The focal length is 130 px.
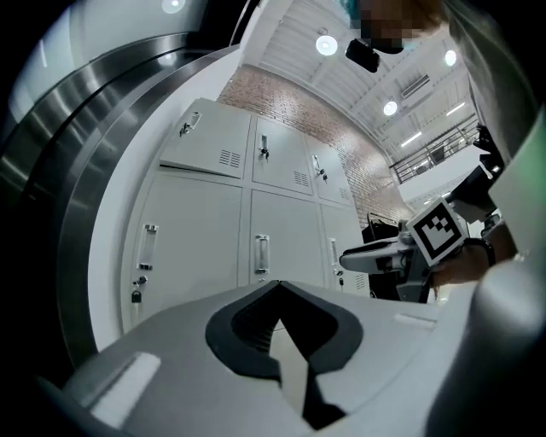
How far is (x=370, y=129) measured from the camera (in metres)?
3.56

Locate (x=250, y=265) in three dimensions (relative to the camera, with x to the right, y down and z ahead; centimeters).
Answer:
(-6.4, 13.3, 32.4)

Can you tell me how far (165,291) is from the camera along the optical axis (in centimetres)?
21.4

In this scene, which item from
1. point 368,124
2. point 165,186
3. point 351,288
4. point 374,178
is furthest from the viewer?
point 368,124

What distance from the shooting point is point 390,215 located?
6.635 feet

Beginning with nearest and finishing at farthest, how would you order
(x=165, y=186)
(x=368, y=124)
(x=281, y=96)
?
(x=165, y=186) < (x=281, y=96) < (x=368, y=124)

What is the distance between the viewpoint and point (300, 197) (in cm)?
48.7

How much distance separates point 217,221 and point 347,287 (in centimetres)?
52.9

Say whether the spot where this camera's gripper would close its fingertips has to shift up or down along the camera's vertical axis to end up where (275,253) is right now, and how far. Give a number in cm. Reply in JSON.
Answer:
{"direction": "down", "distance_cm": 5.6}

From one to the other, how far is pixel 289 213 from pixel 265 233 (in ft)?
0.38

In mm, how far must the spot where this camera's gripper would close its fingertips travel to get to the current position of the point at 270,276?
253

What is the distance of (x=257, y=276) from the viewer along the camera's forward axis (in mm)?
321

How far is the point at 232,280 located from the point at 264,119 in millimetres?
722

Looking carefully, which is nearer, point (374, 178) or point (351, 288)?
point (351, 288)

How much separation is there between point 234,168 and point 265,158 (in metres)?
0.14

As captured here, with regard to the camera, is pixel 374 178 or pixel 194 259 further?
pixel 374 178

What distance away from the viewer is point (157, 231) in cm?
24.8

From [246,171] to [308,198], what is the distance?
10.18 inches

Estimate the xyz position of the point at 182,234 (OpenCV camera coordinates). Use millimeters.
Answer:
(-227, 46, 276)

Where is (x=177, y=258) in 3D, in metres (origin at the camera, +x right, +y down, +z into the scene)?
(-0.228, 0.100, 0.254)

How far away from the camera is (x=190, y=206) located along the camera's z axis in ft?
1.00

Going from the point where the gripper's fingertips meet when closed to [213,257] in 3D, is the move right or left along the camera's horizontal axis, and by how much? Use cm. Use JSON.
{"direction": "left", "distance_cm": 15.8}

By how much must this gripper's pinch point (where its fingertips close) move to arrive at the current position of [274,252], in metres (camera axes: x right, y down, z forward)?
(-0.009, 0.053, 0.255)

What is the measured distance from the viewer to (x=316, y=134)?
1680 millimetres

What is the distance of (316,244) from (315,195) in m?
0.21

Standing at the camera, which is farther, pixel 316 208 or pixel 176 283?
pixel 316 208

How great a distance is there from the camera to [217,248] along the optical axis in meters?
0.30
